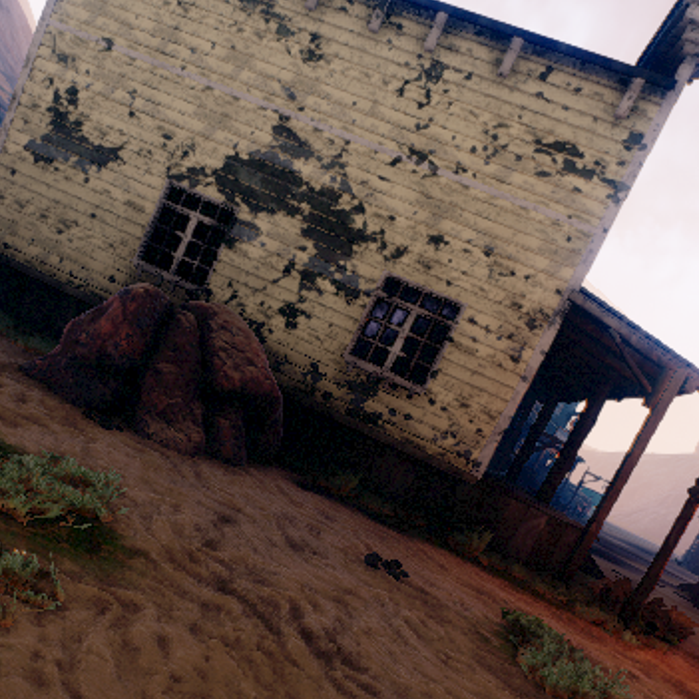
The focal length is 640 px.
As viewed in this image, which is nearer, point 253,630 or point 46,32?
point 253,630

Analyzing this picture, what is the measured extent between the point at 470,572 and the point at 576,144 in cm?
651

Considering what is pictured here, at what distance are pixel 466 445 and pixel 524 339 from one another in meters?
1.81

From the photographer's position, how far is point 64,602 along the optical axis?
2.69m

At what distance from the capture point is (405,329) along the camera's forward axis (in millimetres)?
10534

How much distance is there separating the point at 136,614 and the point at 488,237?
28.7 ft

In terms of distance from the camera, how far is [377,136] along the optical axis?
10857 millimetres

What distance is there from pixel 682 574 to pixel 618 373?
2566 cm

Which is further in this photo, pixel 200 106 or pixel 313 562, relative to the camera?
pixel 200 106

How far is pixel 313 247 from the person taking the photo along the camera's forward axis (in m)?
10.8

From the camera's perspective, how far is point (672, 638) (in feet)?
29.1

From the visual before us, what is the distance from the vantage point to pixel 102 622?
2667 mm

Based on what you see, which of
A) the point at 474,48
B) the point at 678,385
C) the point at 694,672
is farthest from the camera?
the point at 474,48

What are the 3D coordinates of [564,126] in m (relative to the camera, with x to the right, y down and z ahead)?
(3.05, -3.16, 10.63)

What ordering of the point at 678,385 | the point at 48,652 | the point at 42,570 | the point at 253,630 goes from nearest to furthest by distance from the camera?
the point at 48,652, the point at 42,570, the point at 253,630, the point at 678,385

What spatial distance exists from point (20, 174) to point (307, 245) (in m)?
5.42

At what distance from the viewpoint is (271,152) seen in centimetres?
1098

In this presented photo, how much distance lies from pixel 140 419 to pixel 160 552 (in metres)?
3.48

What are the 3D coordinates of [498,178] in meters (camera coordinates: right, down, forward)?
(2.15, -2.47, 10.61)

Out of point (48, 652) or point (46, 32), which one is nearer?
point (48, 652)

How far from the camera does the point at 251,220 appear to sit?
10.9 meters

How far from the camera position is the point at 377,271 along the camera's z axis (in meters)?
10.6

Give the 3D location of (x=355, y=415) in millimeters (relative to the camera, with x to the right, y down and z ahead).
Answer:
(54, 1112, 10417)
